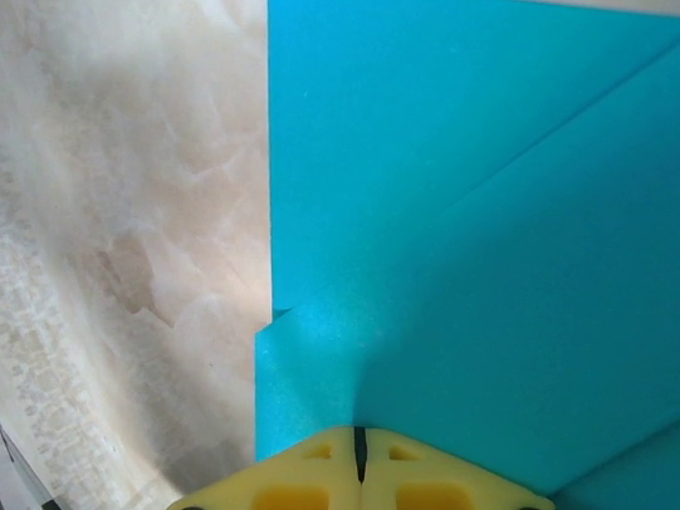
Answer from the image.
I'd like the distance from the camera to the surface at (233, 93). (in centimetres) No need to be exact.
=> 9 centimetres
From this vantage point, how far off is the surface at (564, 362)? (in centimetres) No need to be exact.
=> 6 centimetres
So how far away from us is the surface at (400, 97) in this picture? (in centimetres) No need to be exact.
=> 6 centimetres
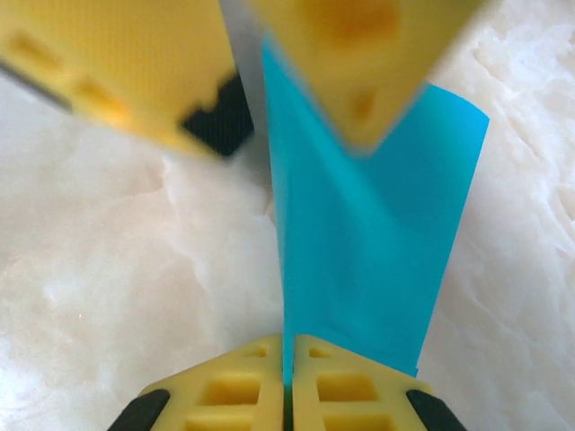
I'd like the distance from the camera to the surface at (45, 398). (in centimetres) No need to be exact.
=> 9 centimetres
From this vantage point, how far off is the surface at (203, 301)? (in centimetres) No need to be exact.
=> 10 centimetres
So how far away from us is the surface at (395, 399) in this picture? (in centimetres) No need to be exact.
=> 6 centimetres
